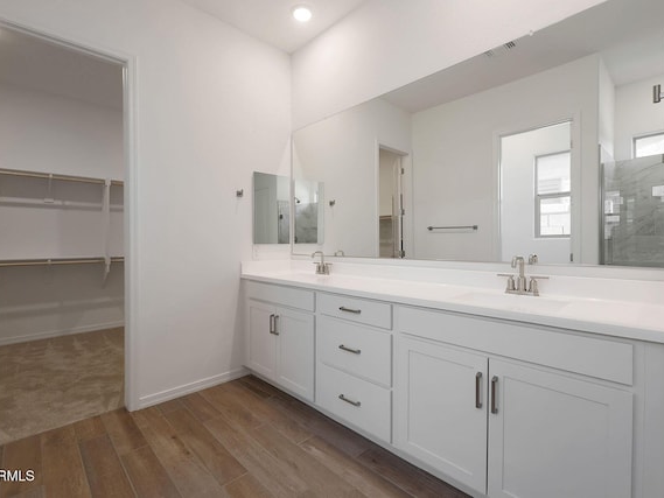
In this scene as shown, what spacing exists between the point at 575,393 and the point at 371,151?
5.97 ft

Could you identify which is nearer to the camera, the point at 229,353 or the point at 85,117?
the point at 229,353

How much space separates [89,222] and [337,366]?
3.72 metres

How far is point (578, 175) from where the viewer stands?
1.57 metres

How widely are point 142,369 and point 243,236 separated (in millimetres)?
1158

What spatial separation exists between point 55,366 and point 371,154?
3.20 meters

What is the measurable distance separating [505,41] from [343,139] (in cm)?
121

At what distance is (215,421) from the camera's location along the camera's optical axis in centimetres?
203

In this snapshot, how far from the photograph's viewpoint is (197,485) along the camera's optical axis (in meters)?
1.49

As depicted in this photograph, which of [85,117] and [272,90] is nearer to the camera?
[272,90]

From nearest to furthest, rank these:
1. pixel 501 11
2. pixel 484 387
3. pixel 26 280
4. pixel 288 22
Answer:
pixel 484 387 < pixel 501 11 < pixel 288 22 < pixel 26 280

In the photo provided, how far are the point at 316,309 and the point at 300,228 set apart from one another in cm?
113

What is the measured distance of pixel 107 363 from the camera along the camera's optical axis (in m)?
2.97

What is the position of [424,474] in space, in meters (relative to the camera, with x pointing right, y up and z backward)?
(0.43, -1.05, -1.59)

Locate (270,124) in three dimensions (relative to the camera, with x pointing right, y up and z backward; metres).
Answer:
(-0.54, 1.07, -2.89)

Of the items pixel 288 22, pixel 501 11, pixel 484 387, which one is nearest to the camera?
pixel 484 387

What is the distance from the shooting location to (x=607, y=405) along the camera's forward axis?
1055mm

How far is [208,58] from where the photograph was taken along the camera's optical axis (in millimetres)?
2495

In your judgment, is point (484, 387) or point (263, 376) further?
point (263, 376)

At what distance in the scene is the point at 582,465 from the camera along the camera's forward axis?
1.10m

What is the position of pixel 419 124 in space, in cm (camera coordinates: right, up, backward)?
(55, 79, -215)

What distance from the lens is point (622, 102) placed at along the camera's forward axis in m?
1.44

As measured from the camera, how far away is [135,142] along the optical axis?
213cm
